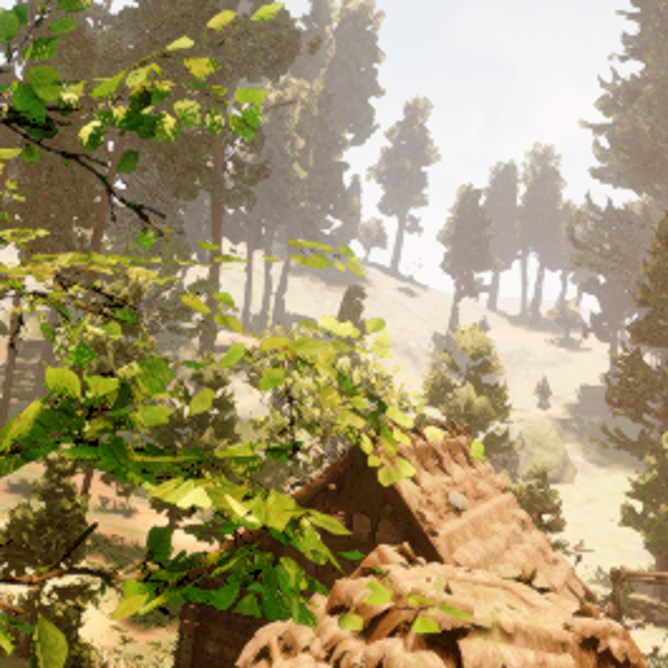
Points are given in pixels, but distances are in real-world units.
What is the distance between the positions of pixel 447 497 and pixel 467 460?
5397mm

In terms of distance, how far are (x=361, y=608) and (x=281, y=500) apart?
30.7 ft

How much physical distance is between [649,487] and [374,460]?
43.9 metres

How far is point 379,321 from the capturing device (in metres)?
7.10

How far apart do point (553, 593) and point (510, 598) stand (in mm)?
1096

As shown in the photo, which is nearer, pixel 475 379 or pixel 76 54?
pixel 76 54

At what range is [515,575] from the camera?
1651cm

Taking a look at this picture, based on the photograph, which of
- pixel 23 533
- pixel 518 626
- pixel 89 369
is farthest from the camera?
pixel 89 369

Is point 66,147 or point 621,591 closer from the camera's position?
point 621,591

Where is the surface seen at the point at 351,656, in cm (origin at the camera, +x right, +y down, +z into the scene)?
(8, 492, 1396)

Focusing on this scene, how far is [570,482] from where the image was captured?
82.5 meters

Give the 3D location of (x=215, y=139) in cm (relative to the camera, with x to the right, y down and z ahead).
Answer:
(-914, -1485, 5892)

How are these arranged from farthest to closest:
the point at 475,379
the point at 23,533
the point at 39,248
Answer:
the point at 475,379, the point at 39,248, the point at 23,533

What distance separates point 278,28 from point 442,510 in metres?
53.8

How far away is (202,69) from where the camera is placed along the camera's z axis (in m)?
4.69

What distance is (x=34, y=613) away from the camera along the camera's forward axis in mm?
23192

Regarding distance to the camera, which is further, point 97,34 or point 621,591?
point 97,34

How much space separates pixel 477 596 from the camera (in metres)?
14.9

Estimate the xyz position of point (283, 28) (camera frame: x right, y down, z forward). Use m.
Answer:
(-4.29, -25.27, 63.69)

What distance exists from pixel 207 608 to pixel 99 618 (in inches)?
338

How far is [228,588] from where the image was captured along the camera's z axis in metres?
6.00

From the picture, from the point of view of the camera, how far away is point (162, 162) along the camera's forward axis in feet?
206

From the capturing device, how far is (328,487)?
20858mm
